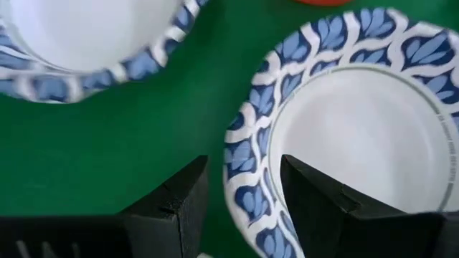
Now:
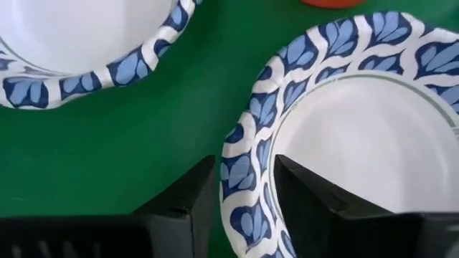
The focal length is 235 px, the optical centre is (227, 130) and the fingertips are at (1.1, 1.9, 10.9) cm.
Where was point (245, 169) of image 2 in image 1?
[246, 153]
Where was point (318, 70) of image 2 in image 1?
[311, 64]
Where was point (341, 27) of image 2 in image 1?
[332, 23]
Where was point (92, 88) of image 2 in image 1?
[110, 83]
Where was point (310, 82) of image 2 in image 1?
[305, 74]
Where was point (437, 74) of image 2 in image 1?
[422, 65]
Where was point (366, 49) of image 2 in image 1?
[356, 44]
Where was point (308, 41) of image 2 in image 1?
[301, 37]
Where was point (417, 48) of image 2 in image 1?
[402, 41]
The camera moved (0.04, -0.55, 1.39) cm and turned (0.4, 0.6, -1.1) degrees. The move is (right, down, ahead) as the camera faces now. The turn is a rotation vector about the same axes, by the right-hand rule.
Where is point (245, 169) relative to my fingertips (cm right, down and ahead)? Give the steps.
Same point in image 1: (246, 153)
Lens distortion: small
Corrected for the turn = (246, 153) rotated by (-0.4, -0.6, 1.1) degrees = (243, 155)
Shift in y = 155 - 169 = -14 px
Pixels from centre = 155 - 130 = 25 px
Depth = (focal length × move down - pixels from centre × move ahead) / shift = (235 × (-0.55) - 25 × 1.39) / (-14) = (-129.25 - 34.75) / (-14) = -164 / (-14) = 11.7 cm
Right of the camera = (x - centre x) × depth / focal length = (245 - 227) × 11.7 / 235 = 0.9 cm
Down from the camera = (y - centre y) × depth / focal length = (169 - 130) × 11.7 / 235 = 1.9 cm
Offset = (right, down, depth) - fingertips = (0.9, 1.9, 11.7) - (1.1, 1.9, 10.9) = (-0.2, 0.0, 0.8) cm
Between the fingers? maybe
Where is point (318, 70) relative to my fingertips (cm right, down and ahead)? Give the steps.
Same point in image 1: (311, 64)
Lens distortion: small
Corrected for the turn = (311, 64) rotated by (-0.4, -0.6, 1.1) degrees = (309, 68)
Shift in x = 309 - 318 = -9 px, too small to triangulate
Depth ≈ 13.8 cm
Right of the camera = (x - centre x) × depth / focal length = (318 - 227) × 13.8 / 235 = 5.3 cm
Down from the camera = (y - centre y) × depth / focal length = (70 - 130) × 13.8 / 235 = -3.5 cm
Offset = (right, down, depth) - fingertips = (5.3, -3.5, 13.8) - (1.1, 1.9, 10.9) = (4.2, -5.4, 2.9) cm
Between the fingers? no
